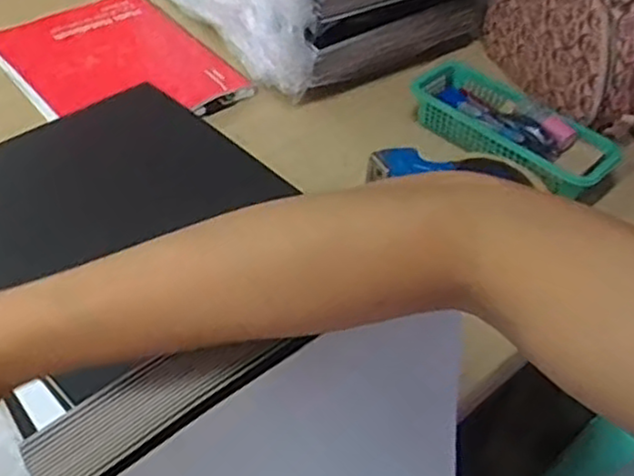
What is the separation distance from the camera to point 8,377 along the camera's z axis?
283 millimetres

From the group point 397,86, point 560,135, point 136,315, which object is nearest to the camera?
point 136,315

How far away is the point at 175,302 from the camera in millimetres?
290

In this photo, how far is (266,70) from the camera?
830 millimetres

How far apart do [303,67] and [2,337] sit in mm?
583

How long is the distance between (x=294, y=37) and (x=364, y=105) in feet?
0.499

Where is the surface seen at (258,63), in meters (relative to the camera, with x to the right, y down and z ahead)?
(-0.069, -0.206, 0.838)

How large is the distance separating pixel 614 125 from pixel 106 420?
734mm

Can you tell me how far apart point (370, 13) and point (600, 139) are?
302 millimetres

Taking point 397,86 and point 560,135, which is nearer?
point 560,135

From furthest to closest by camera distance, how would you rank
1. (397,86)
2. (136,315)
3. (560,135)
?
(397,86)
(560,135)
(136,315)

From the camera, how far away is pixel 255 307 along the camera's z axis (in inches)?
11.66

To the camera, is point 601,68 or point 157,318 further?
point 601,68

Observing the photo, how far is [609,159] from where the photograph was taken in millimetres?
773

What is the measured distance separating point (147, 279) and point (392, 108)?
65.6 centimetres

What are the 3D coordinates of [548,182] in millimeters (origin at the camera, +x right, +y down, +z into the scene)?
(237, -57, 735)

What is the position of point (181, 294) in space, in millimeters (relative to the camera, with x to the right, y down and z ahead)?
(-55, 23, 290)

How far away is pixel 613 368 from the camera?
0.878 feet

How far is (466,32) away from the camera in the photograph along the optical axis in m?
0.965

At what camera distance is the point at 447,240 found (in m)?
0.290

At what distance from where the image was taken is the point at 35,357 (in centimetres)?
28.4

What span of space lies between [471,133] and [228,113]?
27.8cm
